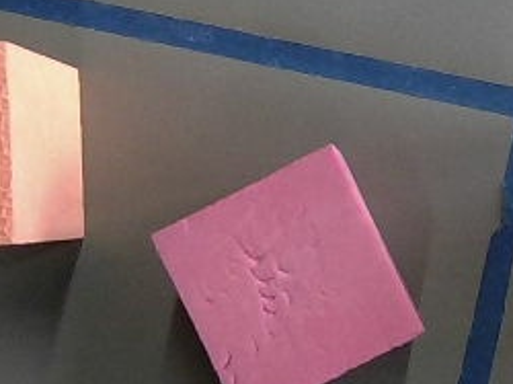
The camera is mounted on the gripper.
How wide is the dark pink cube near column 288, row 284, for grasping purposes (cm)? 6.0cm
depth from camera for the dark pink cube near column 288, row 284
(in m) 0.274m
